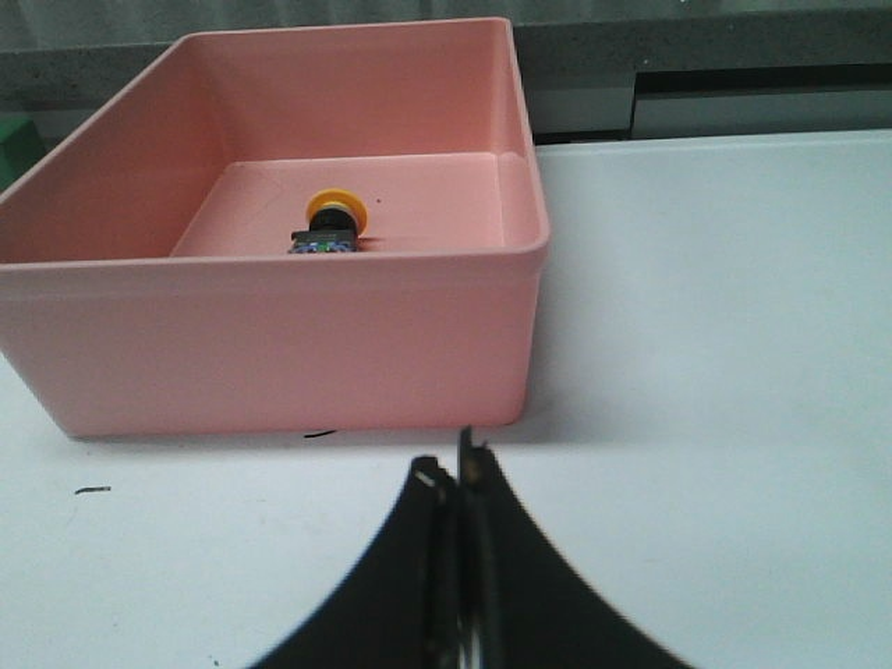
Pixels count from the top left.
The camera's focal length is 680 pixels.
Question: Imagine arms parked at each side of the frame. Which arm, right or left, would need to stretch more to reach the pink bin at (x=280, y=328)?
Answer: right

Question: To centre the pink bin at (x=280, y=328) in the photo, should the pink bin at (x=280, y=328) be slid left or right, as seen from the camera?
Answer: right

